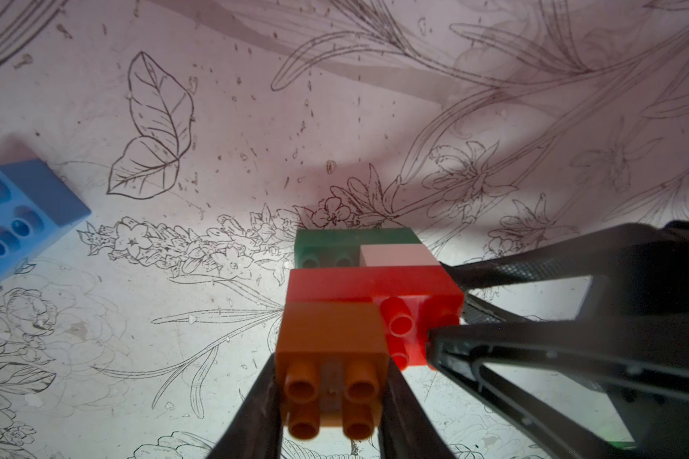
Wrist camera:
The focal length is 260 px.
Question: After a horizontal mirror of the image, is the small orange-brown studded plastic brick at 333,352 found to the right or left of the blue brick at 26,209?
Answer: left

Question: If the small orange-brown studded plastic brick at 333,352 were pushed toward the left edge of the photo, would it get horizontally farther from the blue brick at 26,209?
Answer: no

